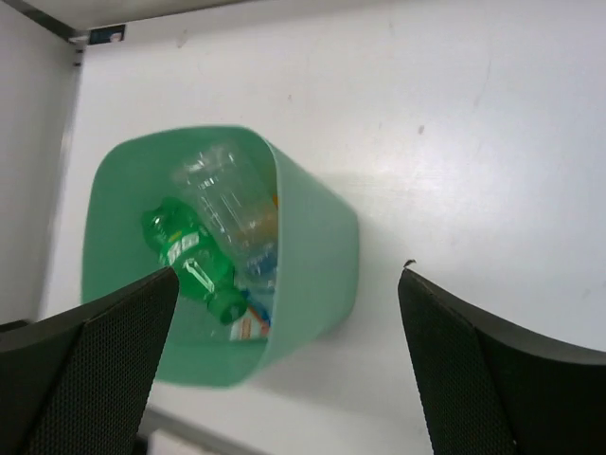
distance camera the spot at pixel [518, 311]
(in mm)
421 mm

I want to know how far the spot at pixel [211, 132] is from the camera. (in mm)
305 mm

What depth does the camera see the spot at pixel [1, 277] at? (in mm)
757 mm

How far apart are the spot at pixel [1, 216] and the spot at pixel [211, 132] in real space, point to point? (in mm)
695 mm

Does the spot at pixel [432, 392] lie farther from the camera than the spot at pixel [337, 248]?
no

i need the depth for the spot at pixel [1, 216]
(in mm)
743 mm

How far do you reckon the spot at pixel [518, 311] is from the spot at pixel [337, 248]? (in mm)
225 mm

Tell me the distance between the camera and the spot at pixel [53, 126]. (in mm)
816 mm

